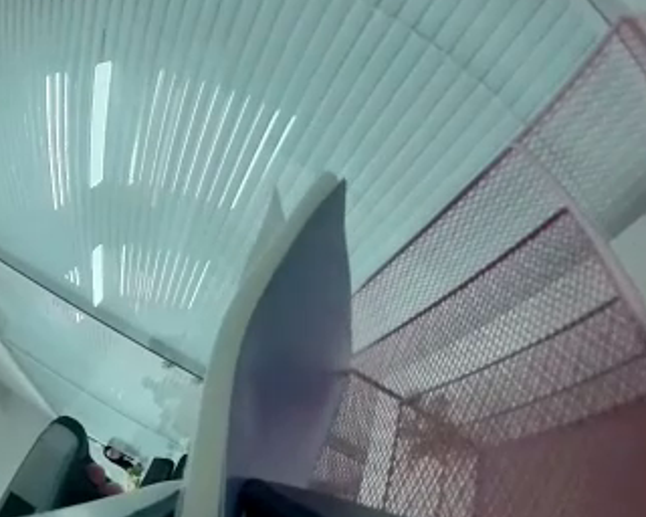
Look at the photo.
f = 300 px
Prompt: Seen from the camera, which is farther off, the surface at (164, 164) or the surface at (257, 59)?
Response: the surface at (164, 164)

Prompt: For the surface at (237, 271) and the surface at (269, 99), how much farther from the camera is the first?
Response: roughly 18.4 cm

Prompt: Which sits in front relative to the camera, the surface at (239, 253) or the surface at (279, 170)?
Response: the surface at (279, 170)

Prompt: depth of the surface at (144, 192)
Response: roughly 51.1 cm

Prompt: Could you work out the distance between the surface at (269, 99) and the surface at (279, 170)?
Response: roughly 10.2 cm

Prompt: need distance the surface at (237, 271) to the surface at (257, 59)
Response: roughly 36.7 cm

